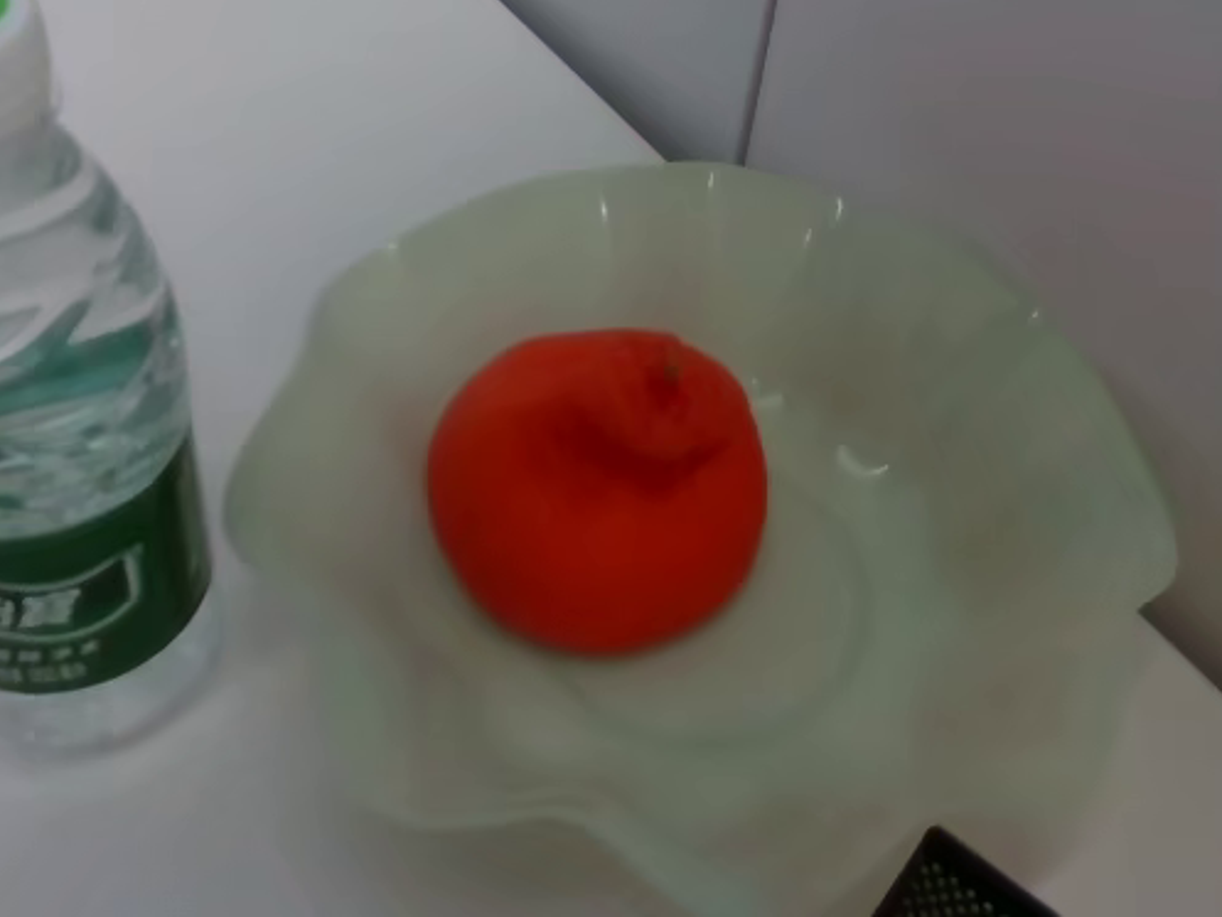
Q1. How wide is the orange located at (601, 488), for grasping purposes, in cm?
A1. 8 cm

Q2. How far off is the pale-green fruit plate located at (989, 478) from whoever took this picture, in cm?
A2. 40 cm

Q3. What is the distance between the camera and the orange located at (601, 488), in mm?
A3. 346 mm

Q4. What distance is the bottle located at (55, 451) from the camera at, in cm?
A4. 27 cm

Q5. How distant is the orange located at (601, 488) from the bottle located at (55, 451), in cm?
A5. 12 cm

